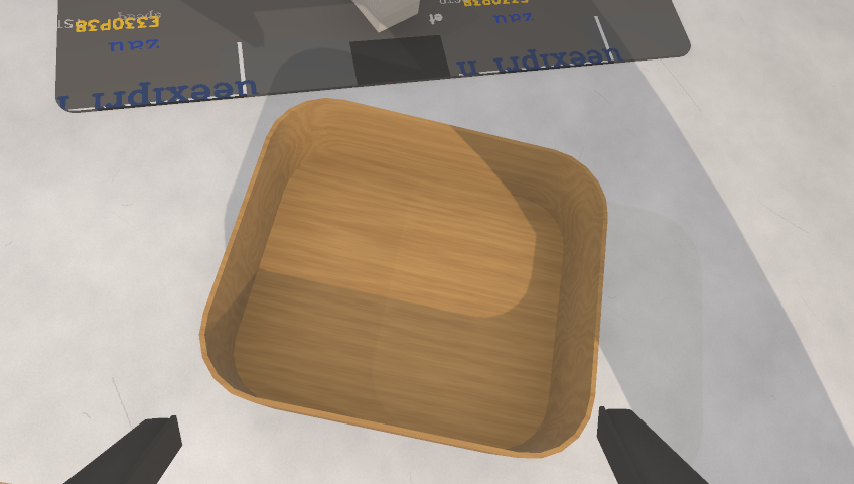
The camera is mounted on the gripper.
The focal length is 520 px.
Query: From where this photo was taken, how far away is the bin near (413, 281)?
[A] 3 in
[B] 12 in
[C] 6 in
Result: B
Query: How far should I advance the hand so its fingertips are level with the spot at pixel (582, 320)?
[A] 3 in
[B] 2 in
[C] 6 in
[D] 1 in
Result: C
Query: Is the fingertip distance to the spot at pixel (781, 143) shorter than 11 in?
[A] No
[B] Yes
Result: A
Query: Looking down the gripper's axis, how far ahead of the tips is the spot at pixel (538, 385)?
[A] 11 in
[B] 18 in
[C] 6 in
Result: C
